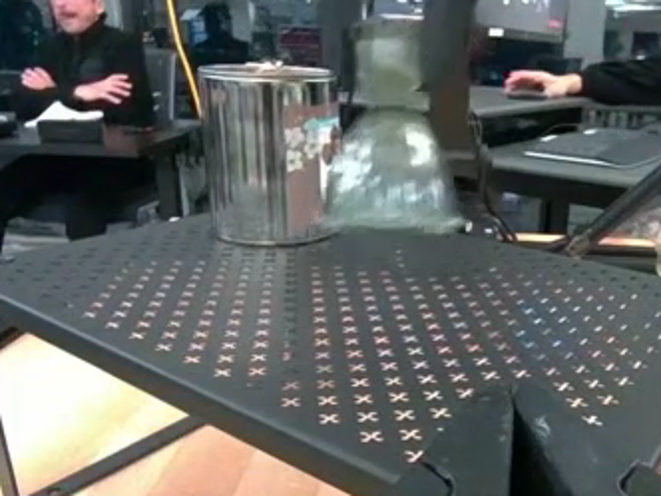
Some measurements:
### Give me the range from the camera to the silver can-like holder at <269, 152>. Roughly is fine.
14 inches

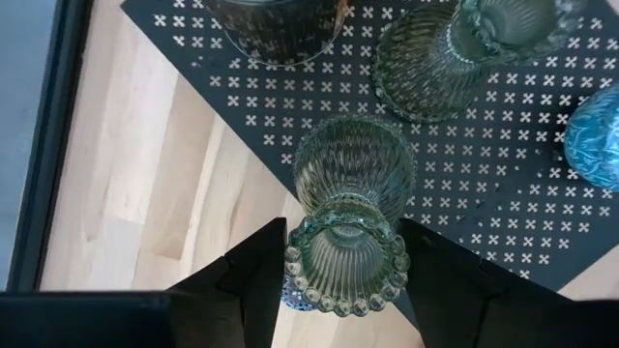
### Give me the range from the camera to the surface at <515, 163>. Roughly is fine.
8 inches

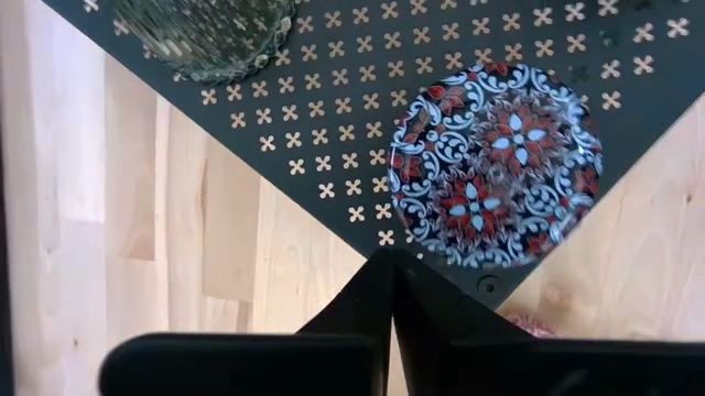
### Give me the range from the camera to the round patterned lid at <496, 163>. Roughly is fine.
4 inches

